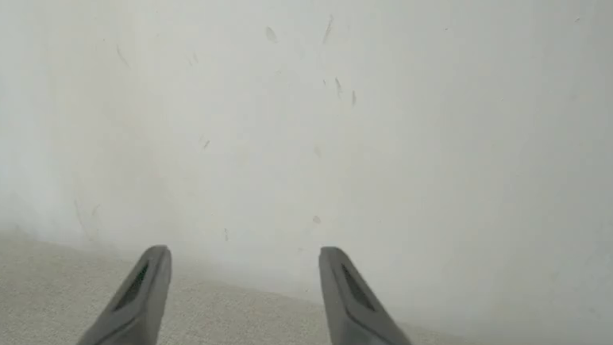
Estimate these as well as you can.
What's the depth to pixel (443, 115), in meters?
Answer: 0.421 meters
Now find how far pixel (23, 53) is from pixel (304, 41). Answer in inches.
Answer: 16.1 inches
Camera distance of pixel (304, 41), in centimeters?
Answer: 43.0 centimeters
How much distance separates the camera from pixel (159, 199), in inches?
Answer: 21.1 inches
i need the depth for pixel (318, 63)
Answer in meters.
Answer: 0.433 meters
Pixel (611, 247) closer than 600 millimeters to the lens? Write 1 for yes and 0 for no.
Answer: 1
